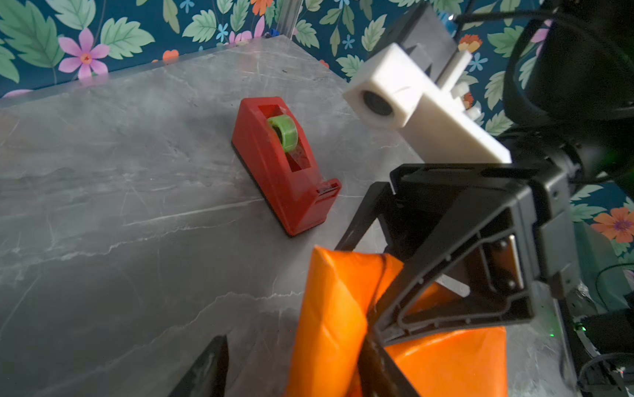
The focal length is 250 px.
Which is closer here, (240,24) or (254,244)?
(254,244)

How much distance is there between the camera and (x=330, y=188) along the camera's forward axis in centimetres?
26.4

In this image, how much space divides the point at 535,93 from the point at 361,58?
1.727ft

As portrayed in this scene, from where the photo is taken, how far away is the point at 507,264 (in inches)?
4.77

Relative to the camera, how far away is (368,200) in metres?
0.183

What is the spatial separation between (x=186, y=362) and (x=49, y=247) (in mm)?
141

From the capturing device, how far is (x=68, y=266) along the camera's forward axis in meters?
0.179

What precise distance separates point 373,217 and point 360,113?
6.6cm

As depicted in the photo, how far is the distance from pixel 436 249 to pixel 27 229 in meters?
0.295

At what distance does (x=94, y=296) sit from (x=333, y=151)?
0.348 meters

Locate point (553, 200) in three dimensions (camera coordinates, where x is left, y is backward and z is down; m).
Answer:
(-0.102, -0.118, 0.001)

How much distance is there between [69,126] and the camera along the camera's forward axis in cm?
24.6

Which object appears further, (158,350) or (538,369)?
(538,369)

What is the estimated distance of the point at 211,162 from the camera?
0.299 meters

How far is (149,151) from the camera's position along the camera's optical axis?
0.888ft

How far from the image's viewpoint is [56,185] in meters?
0.207

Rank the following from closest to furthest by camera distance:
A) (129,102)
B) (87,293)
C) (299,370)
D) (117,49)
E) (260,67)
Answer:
(299,370)
(87,293)
(129,102)
(117,49)
(260,67)

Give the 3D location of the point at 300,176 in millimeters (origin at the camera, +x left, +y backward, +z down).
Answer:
(20, -277, -22)

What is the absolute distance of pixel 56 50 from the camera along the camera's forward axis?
0.883 feet

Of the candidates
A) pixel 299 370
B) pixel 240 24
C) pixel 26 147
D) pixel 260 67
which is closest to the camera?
pixel 299 370

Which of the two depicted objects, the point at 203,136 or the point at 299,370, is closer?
the point at 299,370

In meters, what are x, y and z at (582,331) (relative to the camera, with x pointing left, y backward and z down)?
(-0.389, -0.397, 0.184)

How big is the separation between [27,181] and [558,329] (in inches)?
27.18
